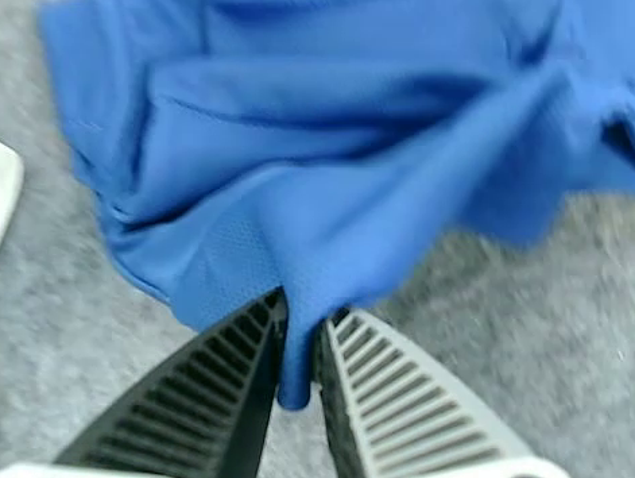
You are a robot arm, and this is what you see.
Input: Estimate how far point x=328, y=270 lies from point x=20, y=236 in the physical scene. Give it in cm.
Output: 12.9cm
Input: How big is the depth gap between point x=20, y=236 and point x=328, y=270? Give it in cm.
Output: 7.8cm
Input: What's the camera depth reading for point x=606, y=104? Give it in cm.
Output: 15.2cm
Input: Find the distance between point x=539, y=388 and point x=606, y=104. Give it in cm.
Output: 9.4cm
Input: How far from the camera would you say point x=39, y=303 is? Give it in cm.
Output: 20.9cm
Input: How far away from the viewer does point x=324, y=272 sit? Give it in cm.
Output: 12.9cm
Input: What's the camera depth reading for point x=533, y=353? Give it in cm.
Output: 19.8cm
